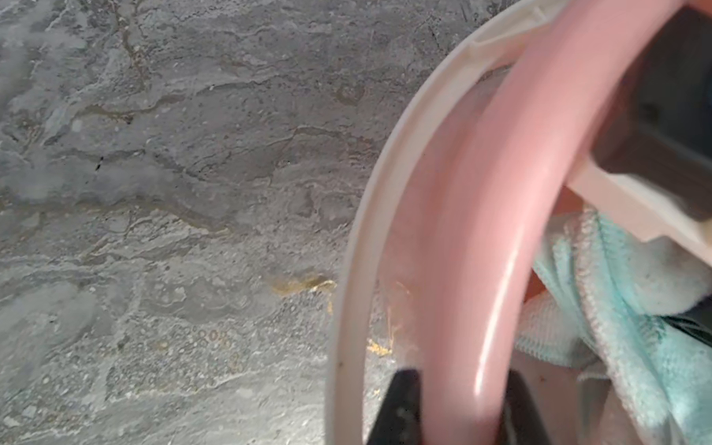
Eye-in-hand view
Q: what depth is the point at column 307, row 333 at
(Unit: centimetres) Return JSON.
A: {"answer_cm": 26.2}
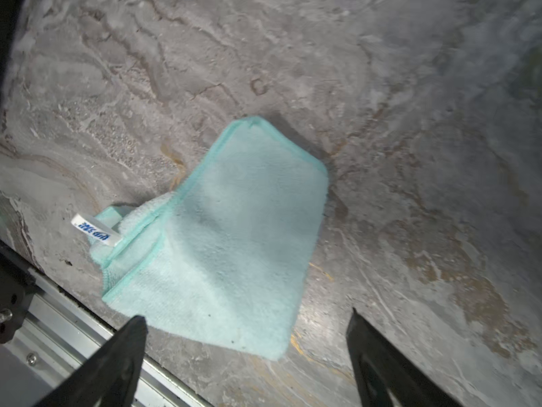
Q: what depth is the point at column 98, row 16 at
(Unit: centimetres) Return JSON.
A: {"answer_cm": 19.7}
